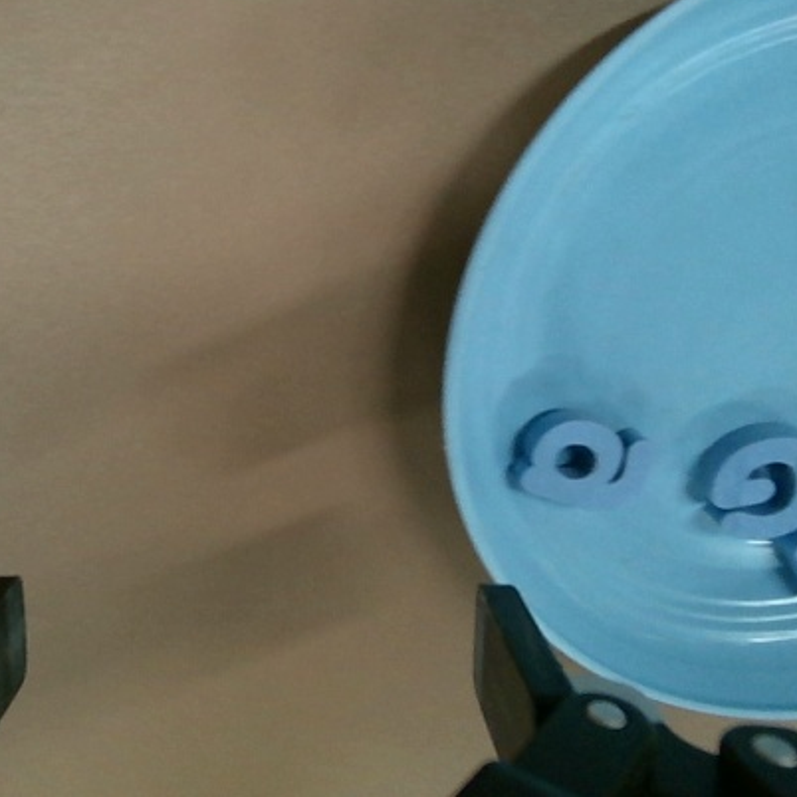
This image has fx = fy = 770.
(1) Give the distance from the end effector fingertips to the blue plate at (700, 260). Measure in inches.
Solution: 5.5 in
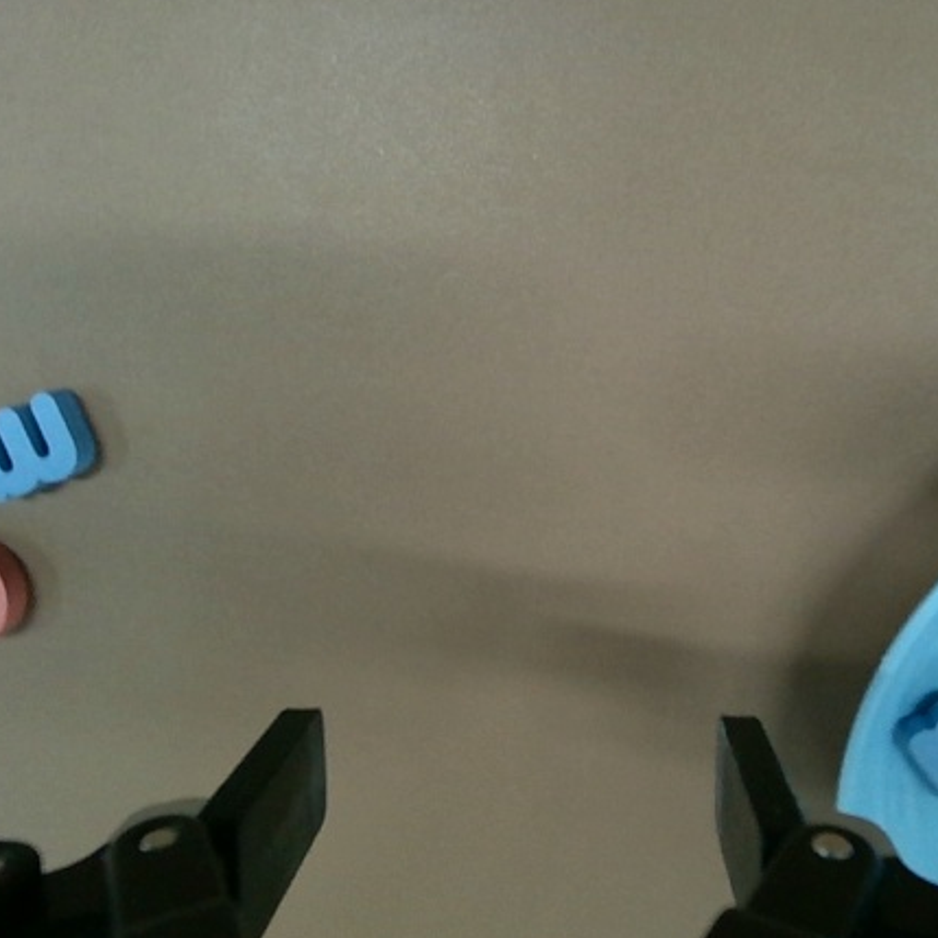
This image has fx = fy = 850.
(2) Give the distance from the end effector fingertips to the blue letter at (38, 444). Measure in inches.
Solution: 6.7 in
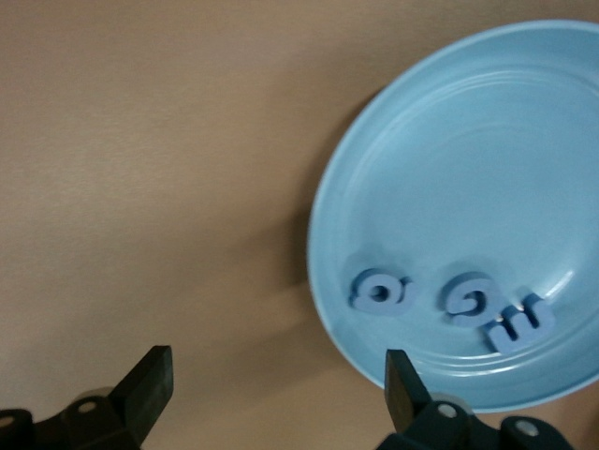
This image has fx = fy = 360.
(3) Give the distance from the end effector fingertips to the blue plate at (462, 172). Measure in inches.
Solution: 5.2 in
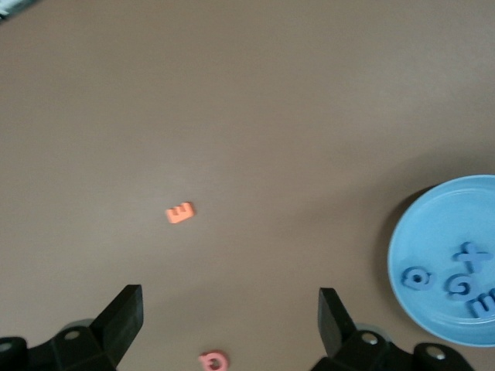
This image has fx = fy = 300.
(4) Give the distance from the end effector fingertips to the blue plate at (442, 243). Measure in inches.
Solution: 12.3 in
